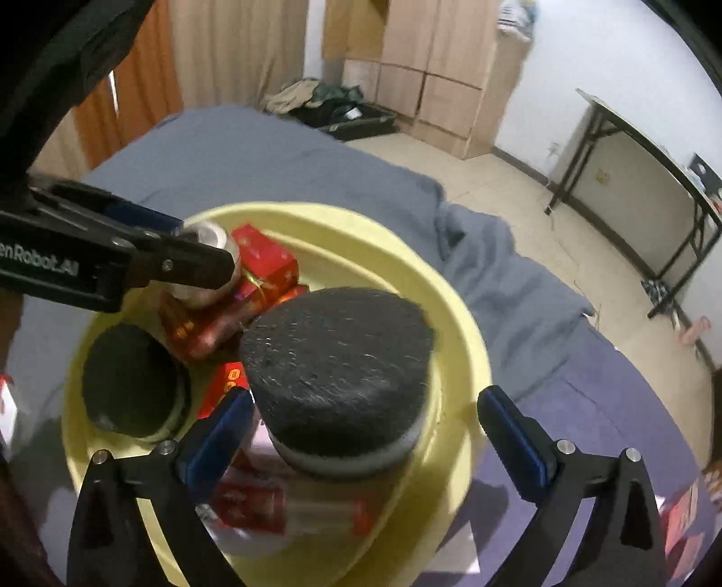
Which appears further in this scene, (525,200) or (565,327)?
(525,200)

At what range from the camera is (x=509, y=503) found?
0.12 m

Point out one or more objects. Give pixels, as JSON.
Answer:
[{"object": "black foam-topped jar", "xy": [339, 361]}, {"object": "red packets", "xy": [677, 519]}]

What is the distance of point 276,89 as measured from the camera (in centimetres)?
139.4

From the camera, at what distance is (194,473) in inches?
2.42

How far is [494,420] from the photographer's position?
0.09m

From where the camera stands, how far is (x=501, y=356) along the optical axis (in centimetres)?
17.0

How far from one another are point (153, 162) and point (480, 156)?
1.75 m

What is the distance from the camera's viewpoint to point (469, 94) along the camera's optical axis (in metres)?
1.09

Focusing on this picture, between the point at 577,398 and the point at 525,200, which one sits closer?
the point at 577,398

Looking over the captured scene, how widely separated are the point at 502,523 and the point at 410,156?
155.9 cm

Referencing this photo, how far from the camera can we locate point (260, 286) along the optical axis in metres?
0.15

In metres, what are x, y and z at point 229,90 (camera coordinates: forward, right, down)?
(1.198, -0.832, -1.356)

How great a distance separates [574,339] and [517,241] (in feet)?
3.26

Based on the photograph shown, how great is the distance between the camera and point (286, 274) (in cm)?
16.3

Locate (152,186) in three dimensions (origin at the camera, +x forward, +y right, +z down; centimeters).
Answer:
(25.9, -26.9, -16.1)

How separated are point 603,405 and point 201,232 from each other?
11.83 inches

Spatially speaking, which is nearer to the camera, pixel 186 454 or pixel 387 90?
pixel 186 454
